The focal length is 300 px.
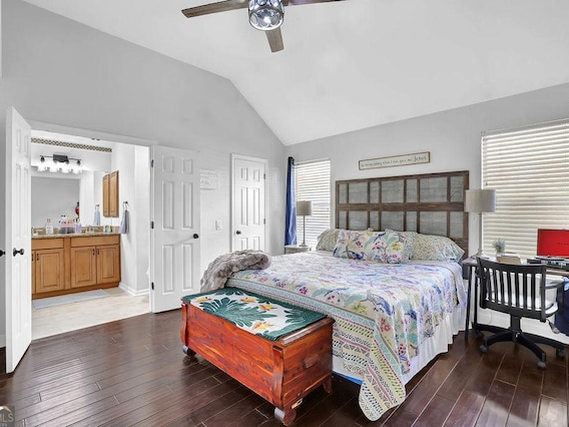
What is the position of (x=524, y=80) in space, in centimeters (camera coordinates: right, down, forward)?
(247, -137, 324)

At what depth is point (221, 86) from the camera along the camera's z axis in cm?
467

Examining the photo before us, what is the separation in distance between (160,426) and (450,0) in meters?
4.02

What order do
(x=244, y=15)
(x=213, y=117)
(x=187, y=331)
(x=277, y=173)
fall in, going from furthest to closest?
(x=277, y=173) > (x=213, y=117) > (x=244, y=15) > (x=187, y=331)

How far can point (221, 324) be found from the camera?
229cm

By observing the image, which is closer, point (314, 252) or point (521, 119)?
point (521, 119)

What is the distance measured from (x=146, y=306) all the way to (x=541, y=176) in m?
4.93

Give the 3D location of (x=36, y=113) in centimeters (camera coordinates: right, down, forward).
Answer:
(-255, -102, 299)

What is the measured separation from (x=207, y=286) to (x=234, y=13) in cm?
292

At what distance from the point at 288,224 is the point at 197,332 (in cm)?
326

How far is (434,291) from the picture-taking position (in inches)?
105

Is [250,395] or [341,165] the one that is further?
[341,165]

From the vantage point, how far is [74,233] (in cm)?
482

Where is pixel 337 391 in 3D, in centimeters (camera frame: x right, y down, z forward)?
(38, 130, 223)

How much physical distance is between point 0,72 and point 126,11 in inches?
53.5

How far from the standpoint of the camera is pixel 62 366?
8.08 ft

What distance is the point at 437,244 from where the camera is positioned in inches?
144

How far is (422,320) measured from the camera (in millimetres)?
2402

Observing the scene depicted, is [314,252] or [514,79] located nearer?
[514,79]

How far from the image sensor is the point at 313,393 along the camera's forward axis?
220cm

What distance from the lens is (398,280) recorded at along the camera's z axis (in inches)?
104

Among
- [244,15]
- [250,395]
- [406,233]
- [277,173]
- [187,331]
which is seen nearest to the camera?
[250,395]

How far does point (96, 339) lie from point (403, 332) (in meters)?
2.91
